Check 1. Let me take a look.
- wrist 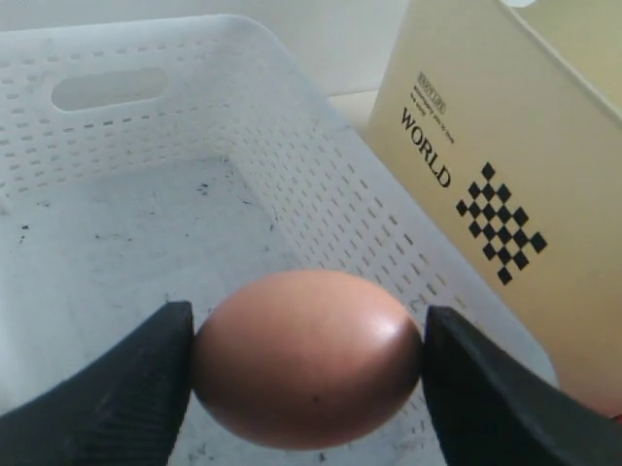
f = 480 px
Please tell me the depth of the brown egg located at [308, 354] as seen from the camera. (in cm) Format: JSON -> {"result_cm": 9.5}
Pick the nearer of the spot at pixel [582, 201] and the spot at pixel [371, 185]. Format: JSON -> {"result": "spot at pixel [582, 201]"}
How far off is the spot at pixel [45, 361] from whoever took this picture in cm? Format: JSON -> {"result_cm": 19.7}
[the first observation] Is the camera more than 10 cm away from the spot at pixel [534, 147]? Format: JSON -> {"result": true}
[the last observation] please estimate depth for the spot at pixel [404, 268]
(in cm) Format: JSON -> {"result_cm": 19.1}
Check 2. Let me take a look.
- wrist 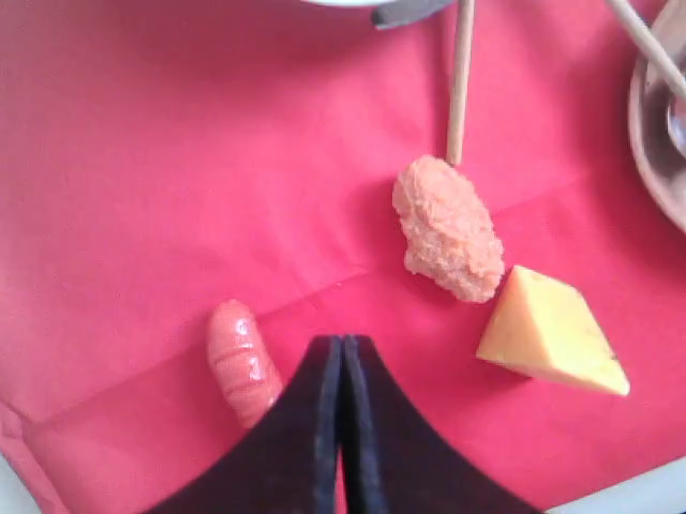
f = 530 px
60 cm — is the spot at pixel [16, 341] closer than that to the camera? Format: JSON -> {"result": true}
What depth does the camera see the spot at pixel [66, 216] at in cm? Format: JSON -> {"result_cm": 25.4}
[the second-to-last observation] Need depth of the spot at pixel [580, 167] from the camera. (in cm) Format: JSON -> {"result_cm": 16.8}
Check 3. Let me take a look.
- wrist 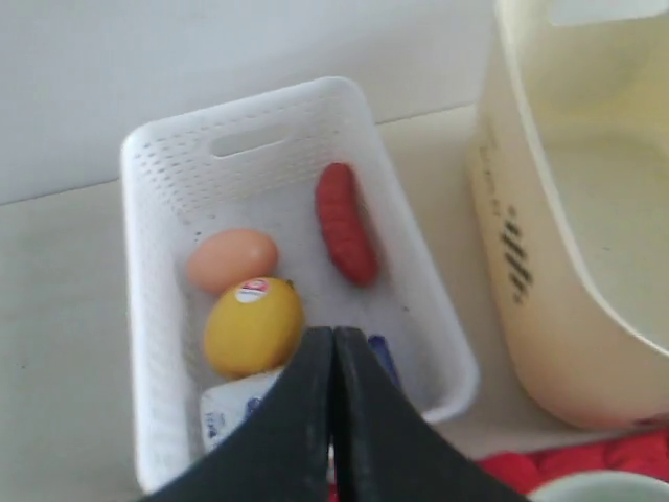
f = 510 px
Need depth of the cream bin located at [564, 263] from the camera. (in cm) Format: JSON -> {"result_cm": 19.6}
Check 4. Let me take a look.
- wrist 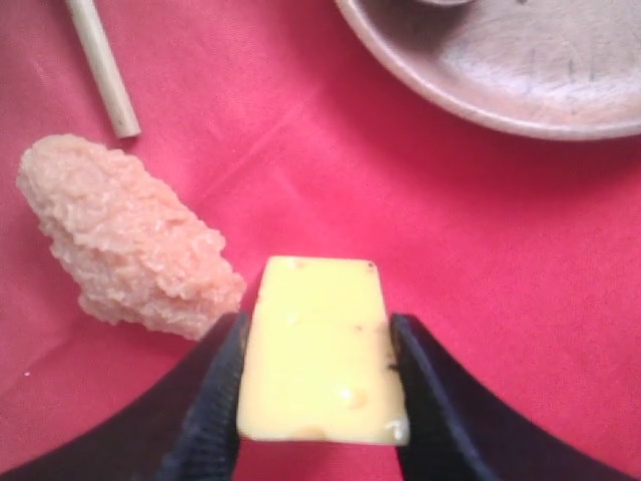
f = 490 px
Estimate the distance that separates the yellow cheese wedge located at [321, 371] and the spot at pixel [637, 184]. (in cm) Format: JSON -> {"result_cm": 10.9}
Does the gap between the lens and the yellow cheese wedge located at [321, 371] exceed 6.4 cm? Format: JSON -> {"result": true}
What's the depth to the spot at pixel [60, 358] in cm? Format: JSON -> {"result_cm": 15.5}
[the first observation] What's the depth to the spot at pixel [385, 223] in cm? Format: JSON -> {"result_cm": 19.5}
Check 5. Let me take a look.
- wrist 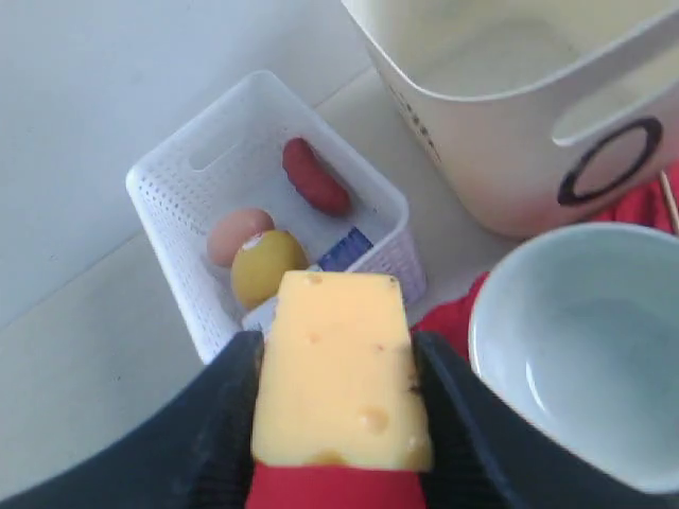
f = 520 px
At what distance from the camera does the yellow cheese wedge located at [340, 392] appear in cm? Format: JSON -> {"result_cm": 10.5}
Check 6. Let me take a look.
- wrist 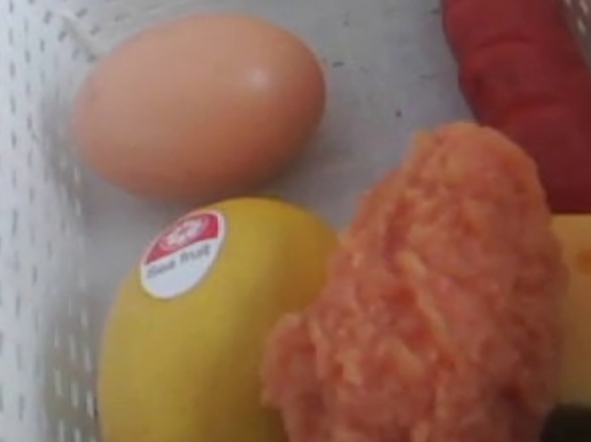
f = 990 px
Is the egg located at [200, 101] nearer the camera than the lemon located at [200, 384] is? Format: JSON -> {"result": false}
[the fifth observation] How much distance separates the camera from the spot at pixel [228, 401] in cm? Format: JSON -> {"result_cm": 8.5}
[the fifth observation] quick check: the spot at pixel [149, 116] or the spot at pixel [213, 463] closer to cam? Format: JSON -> {"result": "spot at pixel [213, 463]"}
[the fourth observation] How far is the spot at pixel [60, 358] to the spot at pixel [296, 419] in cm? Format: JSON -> {"result_cm": 9.8}
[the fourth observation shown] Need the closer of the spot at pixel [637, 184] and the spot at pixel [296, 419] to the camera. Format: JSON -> {"result": "spot at pixel [296, 419]"}
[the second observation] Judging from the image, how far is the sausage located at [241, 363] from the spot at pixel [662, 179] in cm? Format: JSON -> {"result_cm": 19.9}
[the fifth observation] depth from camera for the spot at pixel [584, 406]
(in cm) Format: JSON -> {"result_cm": 27.9}
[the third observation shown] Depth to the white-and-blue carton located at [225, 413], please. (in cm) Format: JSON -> {"result_cm": 26.0}
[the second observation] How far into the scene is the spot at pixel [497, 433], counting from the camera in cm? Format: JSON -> {"result_cm": 25.9}
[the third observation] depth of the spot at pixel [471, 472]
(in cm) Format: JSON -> {"result_cm": 6.5}
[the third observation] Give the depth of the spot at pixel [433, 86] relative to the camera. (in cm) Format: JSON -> {"result_cm": 39.8}
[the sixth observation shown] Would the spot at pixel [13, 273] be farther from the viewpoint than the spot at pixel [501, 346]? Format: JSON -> {"result": true}
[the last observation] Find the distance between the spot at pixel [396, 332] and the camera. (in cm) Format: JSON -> {"result_cm": 14.1}
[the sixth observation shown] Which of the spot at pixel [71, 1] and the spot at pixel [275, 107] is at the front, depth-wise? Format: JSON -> {"result": "spot at pixel [275, 107]"}
